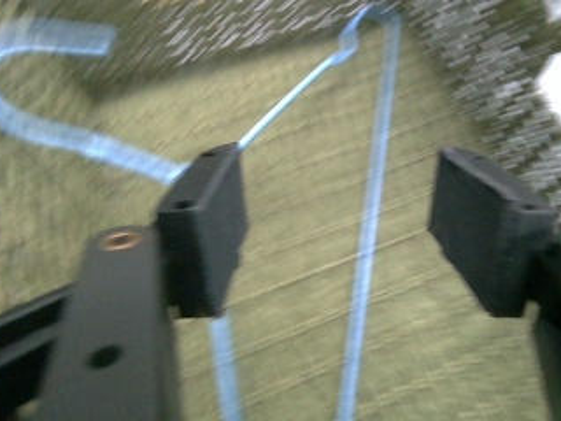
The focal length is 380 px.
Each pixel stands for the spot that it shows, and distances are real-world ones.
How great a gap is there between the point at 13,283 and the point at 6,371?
0.359 feet

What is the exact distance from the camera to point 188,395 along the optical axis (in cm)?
20.5

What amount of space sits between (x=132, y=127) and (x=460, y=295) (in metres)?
0.241

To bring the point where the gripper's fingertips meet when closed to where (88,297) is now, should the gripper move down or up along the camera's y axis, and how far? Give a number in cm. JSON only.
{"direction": "down", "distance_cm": 1.9}

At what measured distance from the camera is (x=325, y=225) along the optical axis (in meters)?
0.237

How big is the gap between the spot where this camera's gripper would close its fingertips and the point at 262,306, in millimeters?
130

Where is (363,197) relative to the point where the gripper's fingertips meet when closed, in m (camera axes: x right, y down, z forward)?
(0.039, -0.004, 0.137)

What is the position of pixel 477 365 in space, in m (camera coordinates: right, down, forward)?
(0.109, 0.086, 0.199)

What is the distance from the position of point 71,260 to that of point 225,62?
0.177 m

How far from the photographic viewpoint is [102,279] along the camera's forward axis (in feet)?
0.226

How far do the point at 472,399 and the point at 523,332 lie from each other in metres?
0.049

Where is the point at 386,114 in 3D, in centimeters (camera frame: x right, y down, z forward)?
(7.7, -6.9, 26.8)

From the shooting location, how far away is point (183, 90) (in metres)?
0.284

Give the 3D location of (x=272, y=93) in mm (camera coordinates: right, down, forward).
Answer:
(-5, -85, 280)

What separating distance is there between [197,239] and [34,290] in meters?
0.125

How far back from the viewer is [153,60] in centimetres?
28.6

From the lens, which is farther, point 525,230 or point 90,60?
point 90,60

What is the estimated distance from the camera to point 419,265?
0.223 meters

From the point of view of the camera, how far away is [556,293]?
6.7 cm

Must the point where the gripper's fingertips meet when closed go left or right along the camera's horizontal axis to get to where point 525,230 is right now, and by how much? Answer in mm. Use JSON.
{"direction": "right", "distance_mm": 34}

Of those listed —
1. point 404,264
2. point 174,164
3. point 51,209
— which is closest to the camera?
point 51,209

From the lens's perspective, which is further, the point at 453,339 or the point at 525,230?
the point at 453,339

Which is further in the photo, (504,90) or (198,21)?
(198,21)

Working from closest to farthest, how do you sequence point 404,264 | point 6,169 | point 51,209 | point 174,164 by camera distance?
1. point 6,169
2. point 51,209
3. point 404,264
4. point 174,164

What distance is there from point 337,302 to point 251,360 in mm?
57

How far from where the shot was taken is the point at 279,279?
225 millimetres

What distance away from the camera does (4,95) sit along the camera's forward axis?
203 mm
